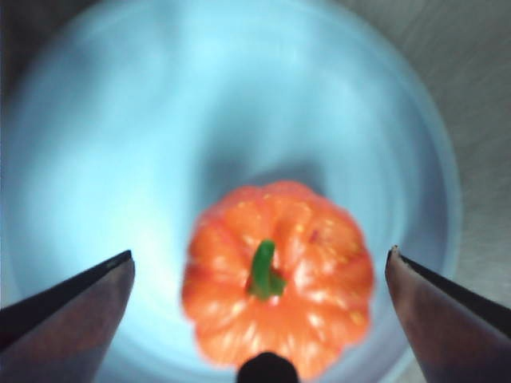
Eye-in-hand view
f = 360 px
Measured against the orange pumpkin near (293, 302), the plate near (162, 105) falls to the left in the image.
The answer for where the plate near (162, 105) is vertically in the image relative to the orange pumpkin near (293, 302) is up.
